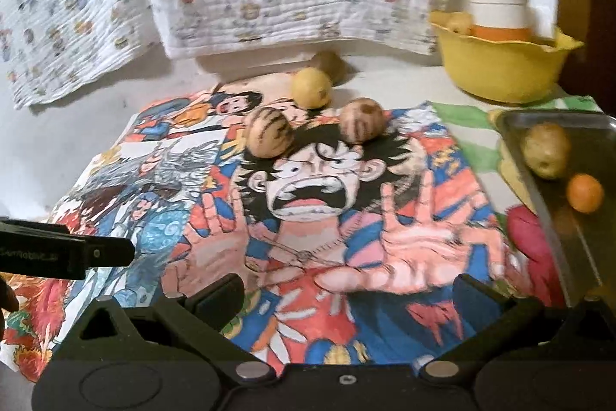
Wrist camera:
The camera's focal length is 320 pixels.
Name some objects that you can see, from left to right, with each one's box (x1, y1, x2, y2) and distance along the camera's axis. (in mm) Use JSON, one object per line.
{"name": "striped brown fruit", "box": [246, 107, 294, 158], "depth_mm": 311}
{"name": "yellow fruit", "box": [291, 67, 333, 109], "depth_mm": 390}
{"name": "brown round fruit", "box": [308, 51, 347, 85], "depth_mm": 461}
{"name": "striped brown fruit", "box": [340, 98, 386, 144], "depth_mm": 319}
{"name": "yellow plastic bowl", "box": [431, 12, 584, 104], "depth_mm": 324}
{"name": "yellow fruit", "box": [445, 12, 473, 35], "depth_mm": 379}
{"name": "yellow fruit", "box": [498, 140, 536, 213], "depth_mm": 284}
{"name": "yellow fruit", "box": [521, 123, 571, 180], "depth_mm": 242}
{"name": "orange fruit", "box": [566, 174, 604, 214], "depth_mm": 216}

